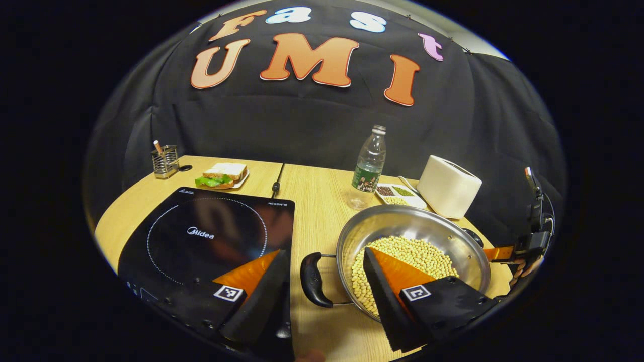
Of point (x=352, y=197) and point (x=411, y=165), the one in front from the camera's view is point (x=352, y=197).
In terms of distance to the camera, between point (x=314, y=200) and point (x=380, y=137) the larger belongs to point (x=314, y=200).
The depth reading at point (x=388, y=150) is 595 mm.
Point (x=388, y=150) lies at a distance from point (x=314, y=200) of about 399 mm.
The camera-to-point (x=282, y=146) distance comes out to 612 mm.
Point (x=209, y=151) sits 608 mm from the camera.
